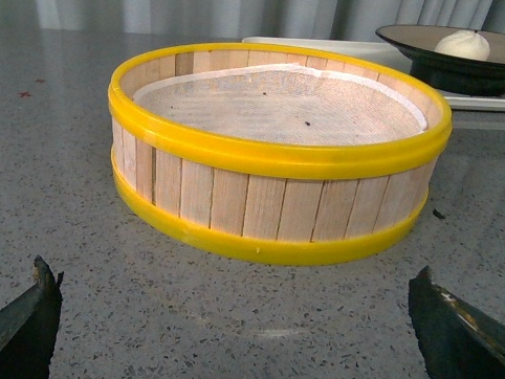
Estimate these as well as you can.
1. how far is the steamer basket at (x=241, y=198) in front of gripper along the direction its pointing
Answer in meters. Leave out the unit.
0.104
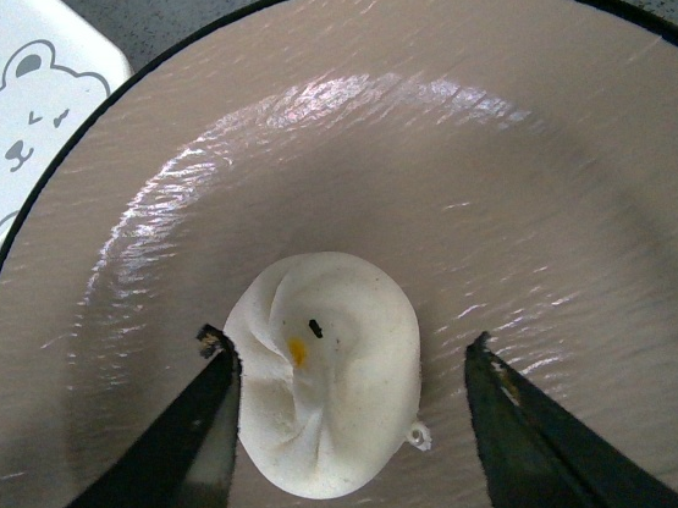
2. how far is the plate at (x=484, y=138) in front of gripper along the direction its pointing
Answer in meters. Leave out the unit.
0.060
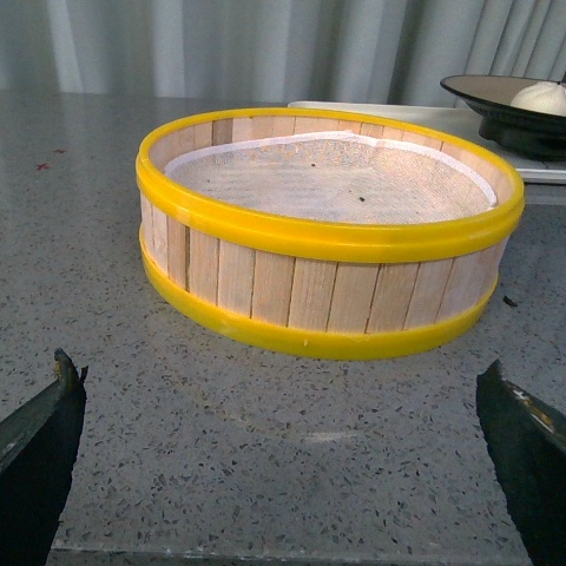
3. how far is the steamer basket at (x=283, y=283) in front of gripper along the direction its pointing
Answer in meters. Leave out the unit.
0.103
